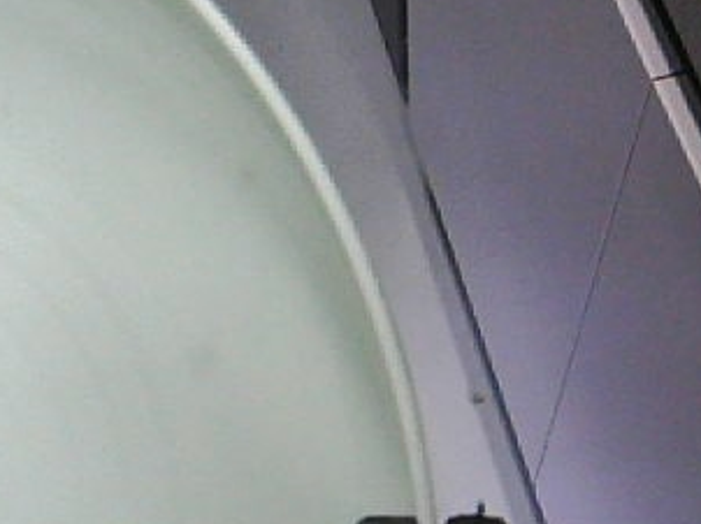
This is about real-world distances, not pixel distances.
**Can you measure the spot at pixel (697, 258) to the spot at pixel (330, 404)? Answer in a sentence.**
The distance separating the spot at pixel (697, 258) and the spot at pixel (330, 404) is roughly 41.3 centimeters.

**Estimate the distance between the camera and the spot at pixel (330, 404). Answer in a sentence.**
Looking through the camera, the spot at pixel (330, 404) is about 13.8 centimeters away.

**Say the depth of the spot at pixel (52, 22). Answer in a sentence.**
The distance between the lens and the spot at pixel (52, 22) is 14.4 centimeters.

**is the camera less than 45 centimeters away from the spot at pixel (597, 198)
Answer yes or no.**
no

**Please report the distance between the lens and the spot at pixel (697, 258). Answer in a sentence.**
The spot at pixel (697, 258) is at a depth of 51.7 centimeters.

